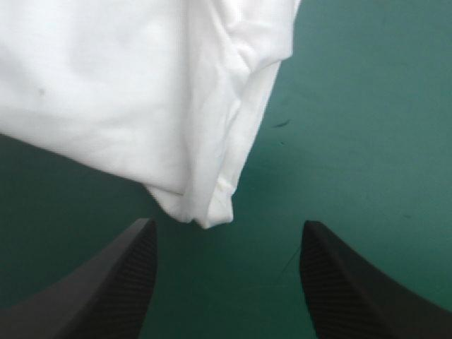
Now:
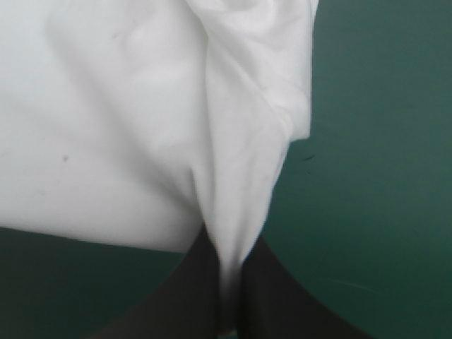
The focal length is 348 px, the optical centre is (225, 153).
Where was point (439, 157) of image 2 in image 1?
[438, 127]
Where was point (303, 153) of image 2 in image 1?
[277, 119]
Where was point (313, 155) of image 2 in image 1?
[289, 122]
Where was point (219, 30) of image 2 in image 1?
out of view
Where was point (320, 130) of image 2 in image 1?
[299, 90]
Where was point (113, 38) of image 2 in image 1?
out of view
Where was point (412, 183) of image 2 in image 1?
[407, 159]
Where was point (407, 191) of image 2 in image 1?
[400, 168]
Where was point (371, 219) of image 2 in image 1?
[357, 204]
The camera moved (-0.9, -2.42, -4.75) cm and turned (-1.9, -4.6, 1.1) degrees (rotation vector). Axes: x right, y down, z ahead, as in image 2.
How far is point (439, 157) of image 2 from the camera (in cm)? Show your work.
Same point in image 1: (438, 127)
Lens distortion: small
Corrected for the turn = (438, 127) rotated by (1.9, 4.6, -1.1) degrees = (479, 109)
Shift in y = 109 − 157 = -48 px
Pixels from centre = 109 − 153 = -44 px
Depth = (focal length × move down − pixels from centre × move ahead) / shift = (348 × (-2.42) − (-44) × (-4.75)) / (-48) = (-842.16 − 209) / (-48) = -1051.16 / (-48) = 21.9 cm
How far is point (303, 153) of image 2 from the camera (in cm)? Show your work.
Same point in image 1: (277, 119)
Lens distortion: small
Corrected for the turn = (277, 119) rotated by (1.9, 4.6, -1.1) degrees = (305, 105)
Shift in y = 105 − 153 = -48 px
Pixels from centre = 105 − 153 = -48 px
Depth = (focal length × move down − pixels from centre × move ahead) / shift = (348 × (-2.42) − (-48) × (-4.75)) / (-48) = (-842.16 − 228) / (-48) = -1070.16 / (-48) = 22.3 cm
